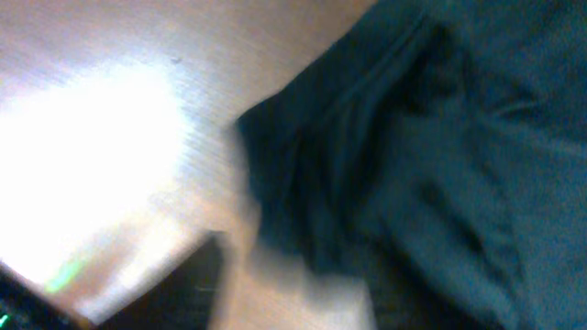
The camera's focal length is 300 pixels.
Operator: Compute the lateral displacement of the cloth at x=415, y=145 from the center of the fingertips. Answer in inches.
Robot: Right: 2.6 inches.
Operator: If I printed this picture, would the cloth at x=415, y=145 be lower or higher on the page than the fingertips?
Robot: Higher.
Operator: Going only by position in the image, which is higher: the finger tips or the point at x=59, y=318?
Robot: The finger tips.
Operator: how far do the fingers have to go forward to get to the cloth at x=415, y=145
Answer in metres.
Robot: About 0.080 metres.
